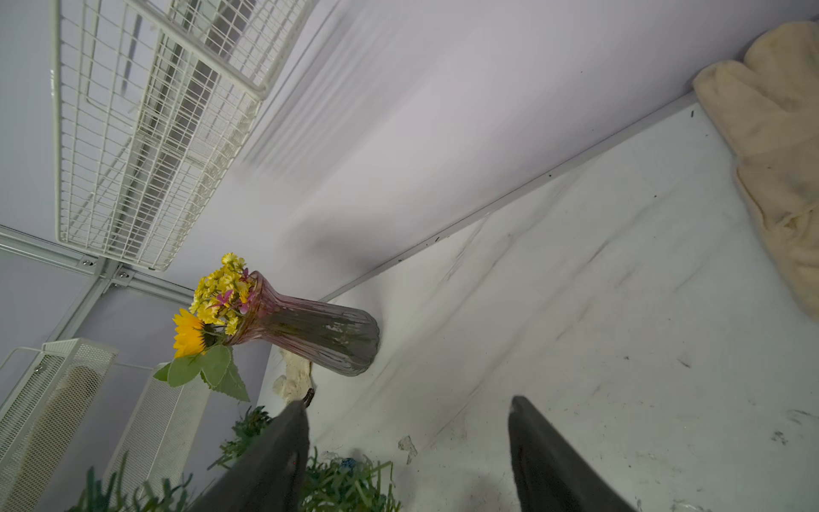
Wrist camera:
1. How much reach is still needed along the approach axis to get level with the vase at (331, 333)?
About 10.8 inches along the axis.
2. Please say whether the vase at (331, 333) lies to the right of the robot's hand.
No
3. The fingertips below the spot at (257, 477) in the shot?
No.
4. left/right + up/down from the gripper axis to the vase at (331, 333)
It's 4.5 inches to the left and 8.4 inches down in the gripper's frame.
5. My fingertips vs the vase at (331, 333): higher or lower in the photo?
The fingertips are lower in the photo.
